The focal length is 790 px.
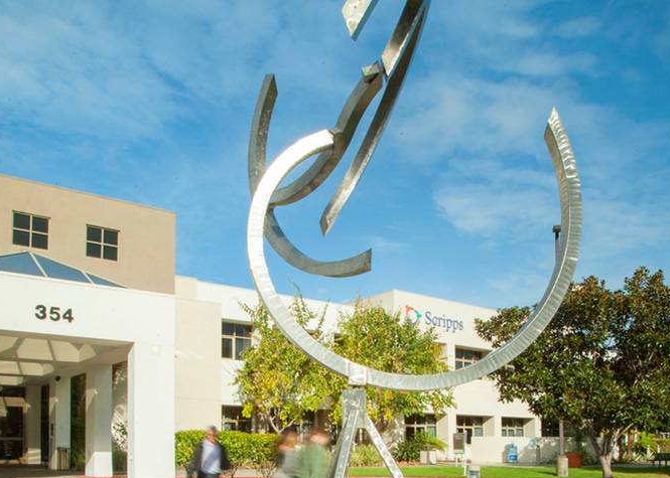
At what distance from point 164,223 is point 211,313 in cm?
443

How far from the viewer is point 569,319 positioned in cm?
1632

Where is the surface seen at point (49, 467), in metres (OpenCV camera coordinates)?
(-9.84, 7.91, 27.94)

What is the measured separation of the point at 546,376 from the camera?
15651 millimetres

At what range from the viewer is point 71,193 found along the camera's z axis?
31.7 meters

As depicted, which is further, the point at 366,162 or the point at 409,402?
the point at 409,402

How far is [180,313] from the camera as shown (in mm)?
32422

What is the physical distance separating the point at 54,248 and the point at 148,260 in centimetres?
393

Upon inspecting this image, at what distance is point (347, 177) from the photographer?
393 inches

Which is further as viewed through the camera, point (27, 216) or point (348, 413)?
point (27, 216)

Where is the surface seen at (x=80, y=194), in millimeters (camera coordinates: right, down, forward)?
(-10066, -1752, 31962)

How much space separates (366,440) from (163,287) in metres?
12.2

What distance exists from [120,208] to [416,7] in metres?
26.0

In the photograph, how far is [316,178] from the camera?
9795 millimetres

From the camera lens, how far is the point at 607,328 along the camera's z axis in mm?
15799

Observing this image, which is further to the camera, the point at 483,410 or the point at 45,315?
the point at 483,410

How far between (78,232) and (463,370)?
26.2 metres

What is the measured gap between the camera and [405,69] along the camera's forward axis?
971cm

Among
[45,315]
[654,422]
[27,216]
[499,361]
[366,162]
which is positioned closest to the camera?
[499,361]

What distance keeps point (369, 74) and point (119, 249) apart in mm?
25773

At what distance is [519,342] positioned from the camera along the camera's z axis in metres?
8.07

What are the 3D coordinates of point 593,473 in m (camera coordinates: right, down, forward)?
(11.15, 10.11, 33.56)

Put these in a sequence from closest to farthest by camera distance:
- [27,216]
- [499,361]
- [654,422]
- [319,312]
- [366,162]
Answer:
[499,361]
[366,162]
[654,422]
[27,216]
[319,312]
